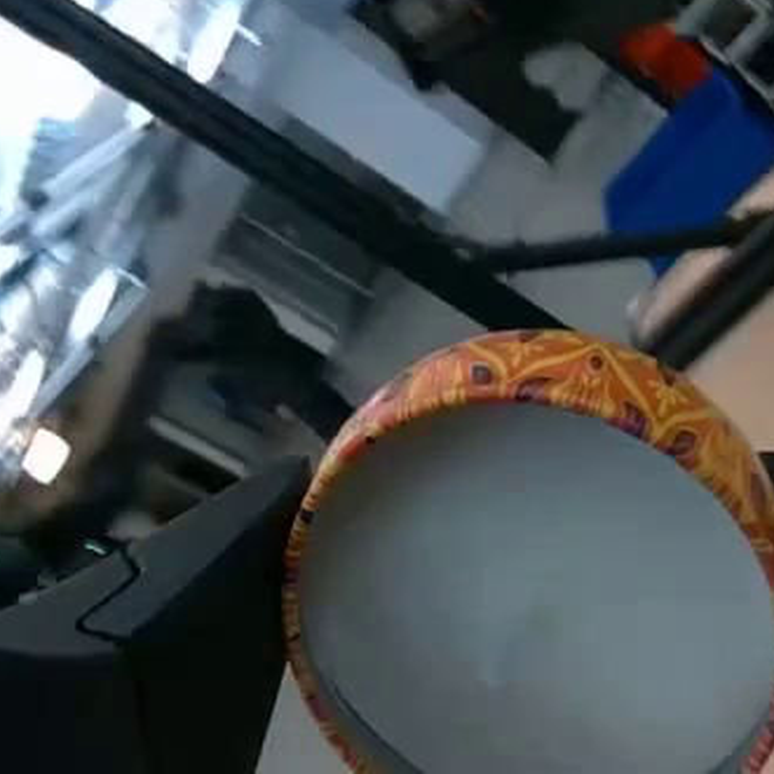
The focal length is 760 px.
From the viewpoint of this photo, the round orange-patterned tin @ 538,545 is 9 centimetres away.
